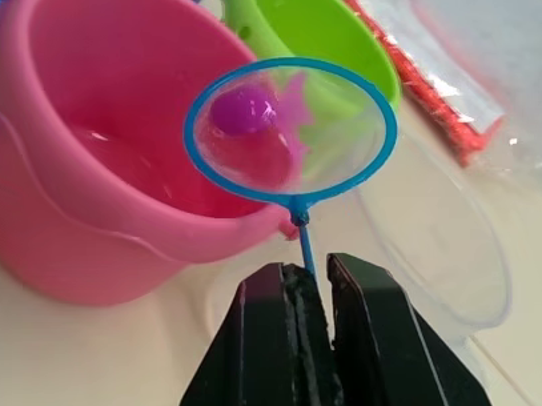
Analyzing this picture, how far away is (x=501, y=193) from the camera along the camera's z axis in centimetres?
55.2

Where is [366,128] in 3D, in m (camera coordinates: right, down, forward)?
(0.034, -0.026, 0.188)

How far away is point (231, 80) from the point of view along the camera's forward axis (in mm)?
186

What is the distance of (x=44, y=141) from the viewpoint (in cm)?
15.1

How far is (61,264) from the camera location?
0.195m

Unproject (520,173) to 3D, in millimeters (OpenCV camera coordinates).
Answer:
(289, -34, 601)

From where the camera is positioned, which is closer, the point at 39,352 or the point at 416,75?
the point at 39,352

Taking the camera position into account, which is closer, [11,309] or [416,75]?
[11,309]

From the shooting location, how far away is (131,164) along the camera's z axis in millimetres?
256

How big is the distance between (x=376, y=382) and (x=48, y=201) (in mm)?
134

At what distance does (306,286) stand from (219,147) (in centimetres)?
11.0

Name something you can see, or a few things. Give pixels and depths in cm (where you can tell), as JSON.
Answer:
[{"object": "pink fish", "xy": [247, 111], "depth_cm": 19.4}, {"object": "blue-rimmed net", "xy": [289, 128]}]

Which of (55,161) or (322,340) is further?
(55,161)

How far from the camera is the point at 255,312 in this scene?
7.1 centimetres

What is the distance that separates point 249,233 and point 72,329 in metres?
0.090

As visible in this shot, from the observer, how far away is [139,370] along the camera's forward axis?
0.726ft

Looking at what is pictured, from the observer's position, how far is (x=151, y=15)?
0.210m
